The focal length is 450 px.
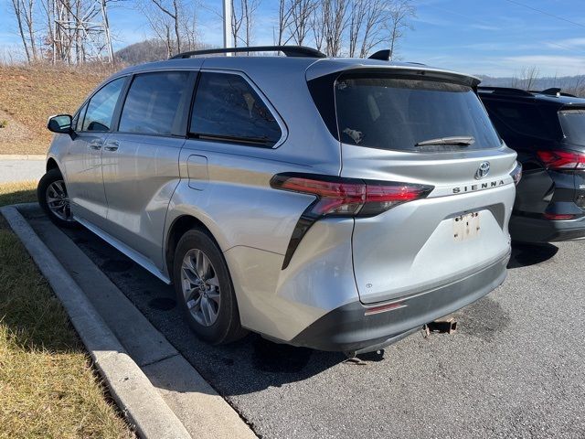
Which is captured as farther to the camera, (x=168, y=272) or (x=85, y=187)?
(x=85, y=187)

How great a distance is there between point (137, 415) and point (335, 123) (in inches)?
68.5

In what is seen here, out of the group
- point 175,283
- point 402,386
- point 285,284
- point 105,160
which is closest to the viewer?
point 285,284

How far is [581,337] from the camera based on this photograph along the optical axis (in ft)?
11.1

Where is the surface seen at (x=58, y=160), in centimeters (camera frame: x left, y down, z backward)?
(268, -68, -518)

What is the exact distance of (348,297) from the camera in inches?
85.8

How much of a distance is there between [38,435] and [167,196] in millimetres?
1605

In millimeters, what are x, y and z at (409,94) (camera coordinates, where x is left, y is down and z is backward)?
(-653, -699, -2533)

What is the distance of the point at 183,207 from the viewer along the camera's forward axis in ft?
9.72

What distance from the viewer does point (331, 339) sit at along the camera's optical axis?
225 cm

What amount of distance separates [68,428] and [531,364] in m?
2.80

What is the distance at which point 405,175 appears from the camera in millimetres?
2225

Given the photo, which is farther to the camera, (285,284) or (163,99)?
(163,99)

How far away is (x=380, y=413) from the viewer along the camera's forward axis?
8.21ft

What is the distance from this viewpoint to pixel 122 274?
167 inches

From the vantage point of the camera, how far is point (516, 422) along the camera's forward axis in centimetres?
247

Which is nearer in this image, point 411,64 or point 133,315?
point 411,64

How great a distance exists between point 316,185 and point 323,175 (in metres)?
0.06

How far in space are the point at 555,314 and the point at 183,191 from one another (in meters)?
3.16

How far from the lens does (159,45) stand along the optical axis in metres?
26.6

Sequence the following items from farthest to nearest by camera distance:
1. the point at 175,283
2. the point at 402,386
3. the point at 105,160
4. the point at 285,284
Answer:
the point at 105,160, the point at 175,283, the point at 402,386, the point at 285,284

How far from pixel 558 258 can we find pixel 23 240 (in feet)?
18.8

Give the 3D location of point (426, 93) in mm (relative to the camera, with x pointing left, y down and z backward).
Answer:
(-778, -730, -2627)
